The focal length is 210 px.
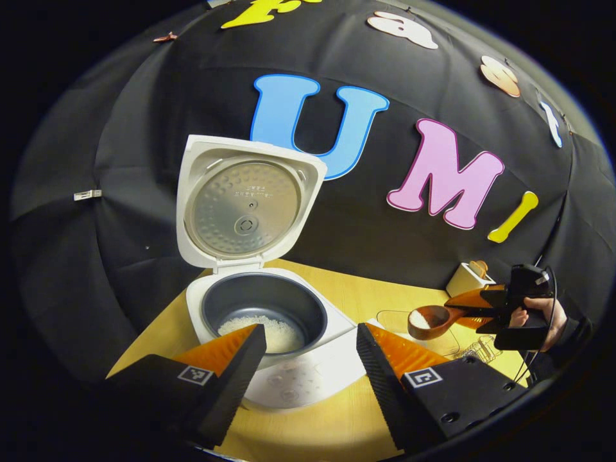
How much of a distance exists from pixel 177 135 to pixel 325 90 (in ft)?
1.48

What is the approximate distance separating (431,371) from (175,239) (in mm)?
803

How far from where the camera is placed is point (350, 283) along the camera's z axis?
684mm

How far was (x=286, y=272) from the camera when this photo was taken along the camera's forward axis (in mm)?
426

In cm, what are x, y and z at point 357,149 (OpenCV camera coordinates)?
(12.3, -23.4, 46.9)

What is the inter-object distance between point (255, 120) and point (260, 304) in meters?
0.50

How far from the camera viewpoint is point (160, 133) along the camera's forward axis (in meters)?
0.46

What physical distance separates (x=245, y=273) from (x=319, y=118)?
435 millimetres

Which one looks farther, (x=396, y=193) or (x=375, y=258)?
(x=375, y=258)

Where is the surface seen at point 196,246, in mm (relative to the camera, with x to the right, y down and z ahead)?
(-187, 27, 309)

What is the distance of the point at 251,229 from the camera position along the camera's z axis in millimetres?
358

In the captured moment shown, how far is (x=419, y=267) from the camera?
0.68 m

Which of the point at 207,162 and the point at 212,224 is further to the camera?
the point at 212,224

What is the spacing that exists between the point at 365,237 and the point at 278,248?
315mm

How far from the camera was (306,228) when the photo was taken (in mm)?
629

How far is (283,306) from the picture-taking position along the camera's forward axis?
404 mm

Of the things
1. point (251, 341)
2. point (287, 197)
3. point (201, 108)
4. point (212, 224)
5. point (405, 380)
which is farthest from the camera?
point (201, 108)

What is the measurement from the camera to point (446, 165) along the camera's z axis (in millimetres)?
453

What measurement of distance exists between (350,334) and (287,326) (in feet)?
0.62

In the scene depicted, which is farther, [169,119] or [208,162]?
[169,119]

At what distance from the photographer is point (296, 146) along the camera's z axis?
48.1 centimetres

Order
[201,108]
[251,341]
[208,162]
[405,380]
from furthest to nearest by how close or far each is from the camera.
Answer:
[201,108] > [208,162] > [251,341] > [405,380]

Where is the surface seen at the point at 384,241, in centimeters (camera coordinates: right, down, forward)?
(24.6, 3.7, 62.7)
